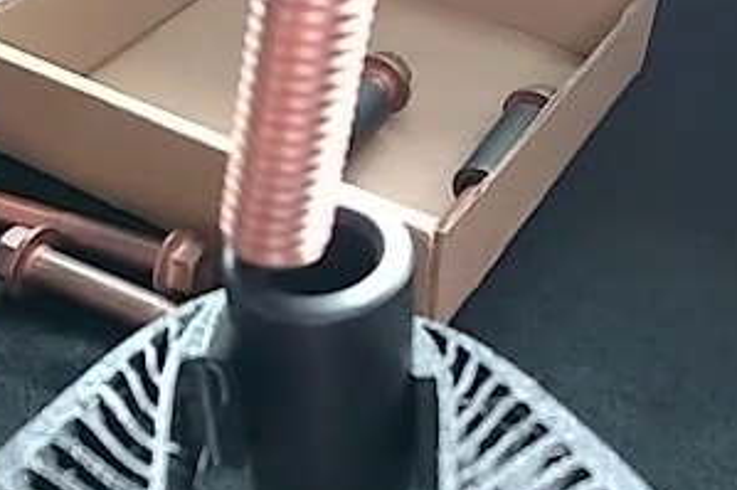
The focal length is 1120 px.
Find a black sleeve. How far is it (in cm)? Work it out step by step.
Position in the image: (324, 419)
Opposite edges: (232, 379), (410, 372)
Span in pixels = sqrt((410 - 232)^2 + (379 - 372)^2) = 178 px
Physical span: about 1.9 cm
Distance = focal length * physical span / span in pixels = 1120 * 1.9 / 178 = 12.0 cm
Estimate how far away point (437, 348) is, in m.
0.126
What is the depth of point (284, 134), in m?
0.103
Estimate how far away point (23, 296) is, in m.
0.291
